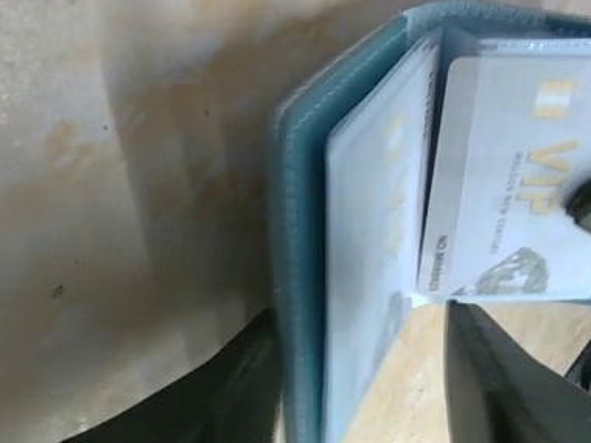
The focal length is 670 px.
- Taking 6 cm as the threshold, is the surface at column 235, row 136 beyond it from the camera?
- Yep.
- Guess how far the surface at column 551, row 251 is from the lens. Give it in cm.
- Close to 19.4 cm.
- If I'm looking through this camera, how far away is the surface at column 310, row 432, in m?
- 0.150 m, roughly.
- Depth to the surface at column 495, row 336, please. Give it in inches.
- Estimated at 4.8 in.
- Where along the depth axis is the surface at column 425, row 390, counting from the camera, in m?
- Looks like 0.259 m.
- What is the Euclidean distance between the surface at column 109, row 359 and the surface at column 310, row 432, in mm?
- Somewhere around 48 mm.
